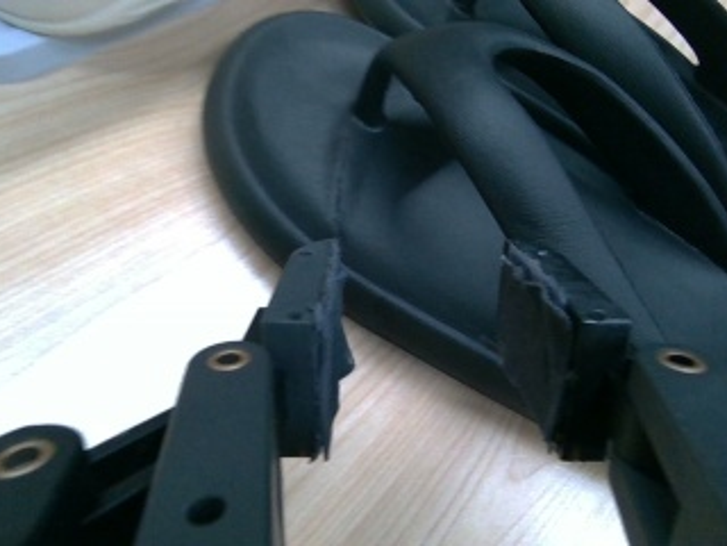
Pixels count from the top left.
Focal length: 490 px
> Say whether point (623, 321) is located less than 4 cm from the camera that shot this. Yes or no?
No
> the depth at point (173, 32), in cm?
Estimated at 19.9 cm.
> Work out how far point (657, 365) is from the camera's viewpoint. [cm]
Looks like 6.8 cm.
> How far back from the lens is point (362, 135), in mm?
Maybe 191 mm.
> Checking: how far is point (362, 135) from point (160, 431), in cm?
Looks like 14.6 cm.
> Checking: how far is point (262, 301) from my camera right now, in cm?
16.5 cm or so.
